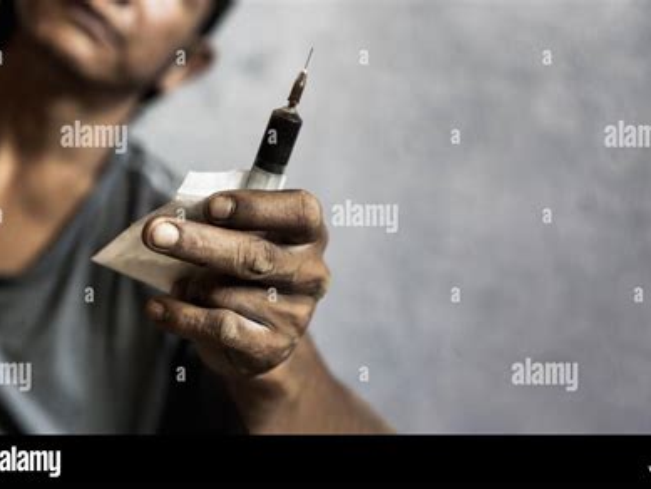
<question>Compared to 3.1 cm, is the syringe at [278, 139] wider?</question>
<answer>Nope</answer>
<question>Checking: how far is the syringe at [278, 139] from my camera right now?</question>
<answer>74 cm</answer>
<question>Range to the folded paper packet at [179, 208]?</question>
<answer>73 cm</answer>
